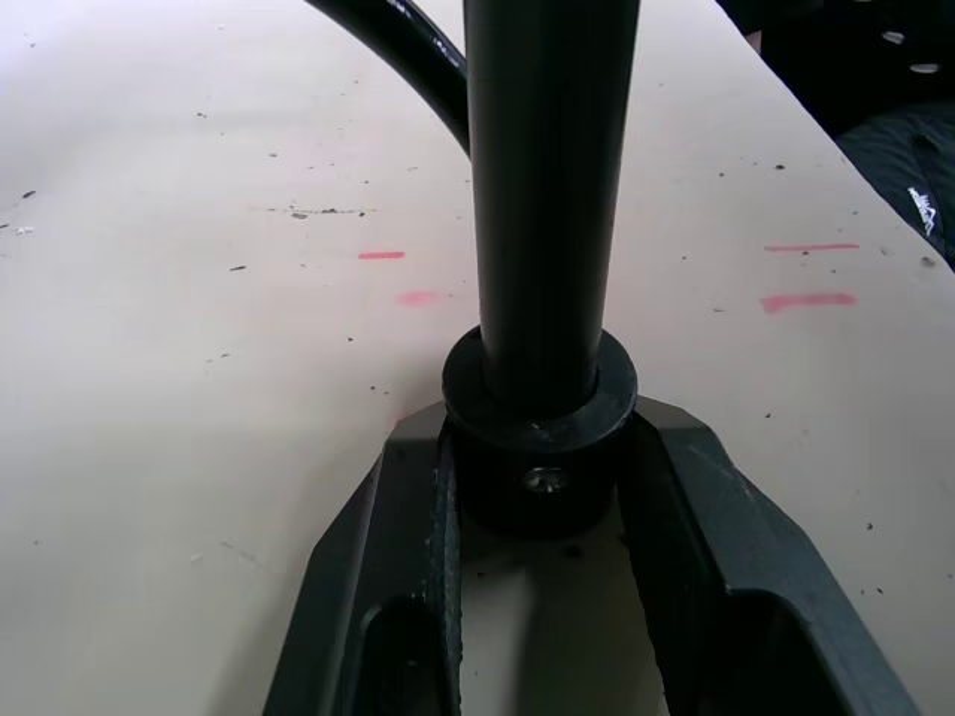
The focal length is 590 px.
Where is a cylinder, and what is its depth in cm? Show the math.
Position in the image: (539, 290)
Edge pixels: (475, 208), (614, 208)
Apparent size = 614 - 475 = 139 px
Actual size ≈ 1.6 cm
Distance from the camera = focal length · actual size / apparent size = 590 · 1.6 / 139 = 6.8 cm
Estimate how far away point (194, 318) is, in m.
0.13
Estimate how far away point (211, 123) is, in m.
0.20
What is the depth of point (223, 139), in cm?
19.3
